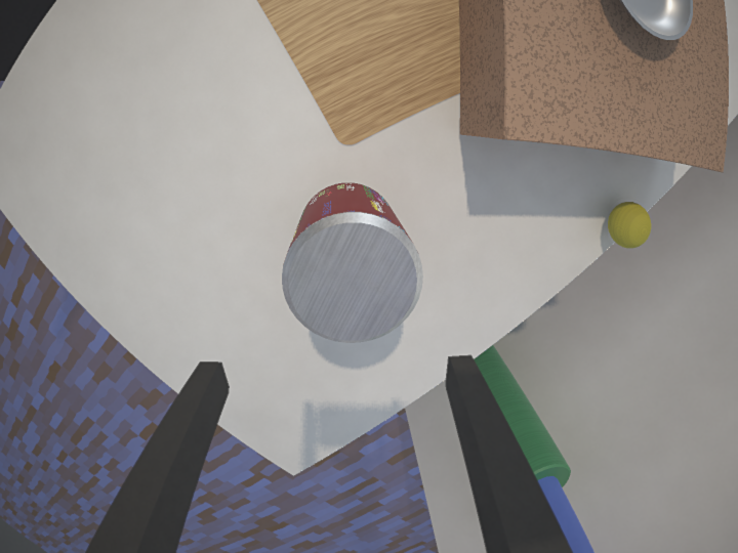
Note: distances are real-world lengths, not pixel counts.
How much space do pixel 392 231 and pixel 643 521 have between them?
521mm

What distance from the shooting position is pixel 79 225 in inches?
10.71

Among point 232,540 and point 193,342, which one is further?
point 232,540

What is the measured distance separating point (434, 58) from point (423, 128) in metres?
0.055

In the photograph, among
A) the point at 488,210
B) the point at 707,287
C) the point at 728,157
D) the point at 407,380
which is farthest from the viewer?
the point at 728,157

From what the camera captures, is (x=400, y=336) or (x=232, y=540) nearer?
(x=400, y=336)

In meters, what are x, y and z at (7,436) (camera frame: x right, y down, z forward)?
(-2.127, 0.944, 1.391)

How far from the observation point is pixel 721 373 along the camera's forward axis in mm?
392

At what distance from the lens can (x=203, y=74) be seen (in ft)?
0.787

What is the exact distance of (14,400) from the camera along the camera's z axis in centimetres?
129.1

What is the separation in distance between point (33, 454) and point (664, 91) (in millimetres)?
2749

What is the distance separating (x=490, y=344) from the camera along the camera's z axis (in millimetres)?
349

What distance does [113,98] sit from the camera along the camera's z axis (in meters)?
0.236

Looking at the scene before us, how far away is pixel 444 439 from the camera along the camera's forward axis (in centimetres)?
72.7

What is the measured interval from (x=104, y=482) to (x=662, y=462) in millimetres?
2346

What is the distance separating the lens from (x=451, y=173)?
285 millimetres

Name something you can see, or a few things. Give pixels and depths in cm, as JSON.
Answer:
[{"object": "ball", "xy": [629, 224], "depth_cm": 27.3}, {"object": "box", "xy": [596, 79], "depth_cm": 18.3}, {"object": "can", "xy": [351, 266], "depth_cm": 19.0}]

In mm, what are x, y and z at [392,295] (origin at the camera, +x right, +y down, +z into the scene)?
(12, 10, 198)
